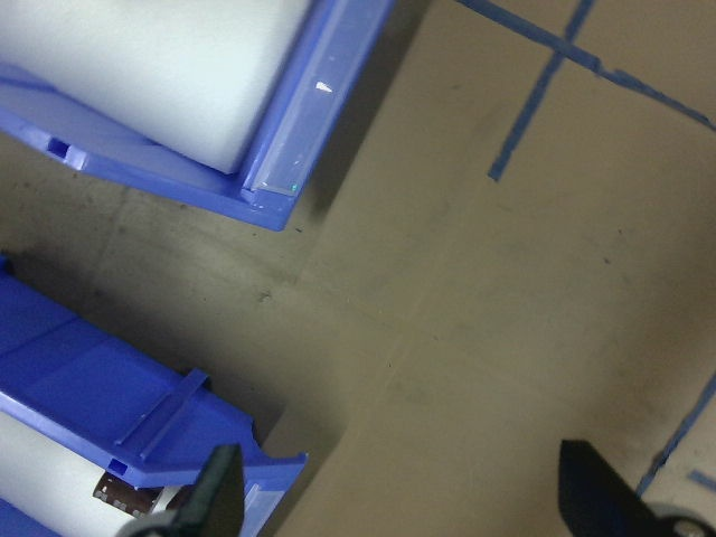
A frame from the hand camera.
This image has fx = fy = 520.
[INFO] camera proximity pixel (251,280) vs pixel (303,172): pixel (303,172)
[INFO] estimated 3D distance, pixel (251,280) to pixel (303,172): 13 centimeters
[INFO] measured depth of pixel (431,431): 42 centimeters
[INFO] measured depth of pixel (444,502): 44 centimeters
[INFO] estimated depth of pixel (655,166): 37 centimeters
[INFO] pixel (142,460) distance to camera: 30 centimeters
